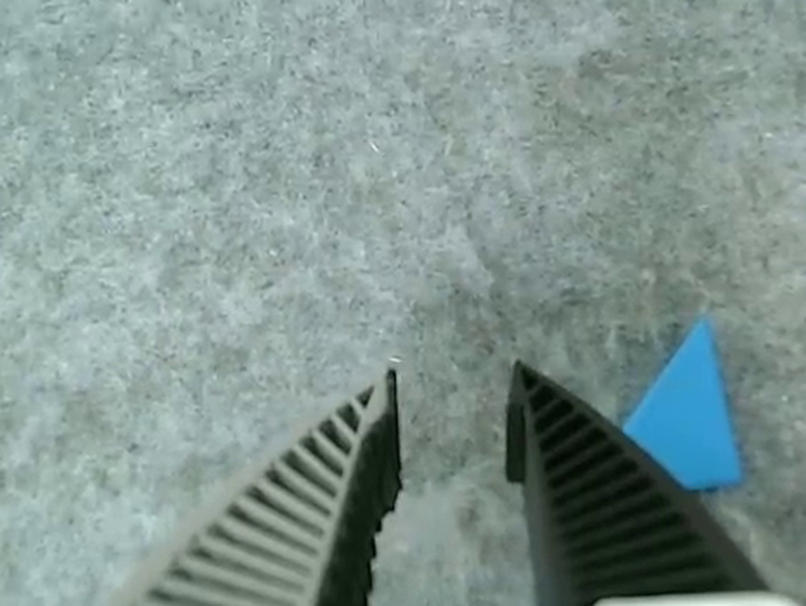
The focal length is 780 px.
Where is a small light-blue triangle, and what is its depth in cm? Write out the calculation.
Location: (685, 412)
Endpoints: (622, 423), (725, 400)
Span in the image = √((725 − 622)² + (423 − 400)²) = 106 px
True span ≈ 2.2 cm
Depth = focal length × true span / span in the image = 780 × 2.2 / 106 = 16.2 cm
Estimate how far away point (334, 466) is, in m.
0.107
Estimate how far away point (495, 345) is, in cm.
17.9
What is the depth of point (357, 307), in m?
0.185
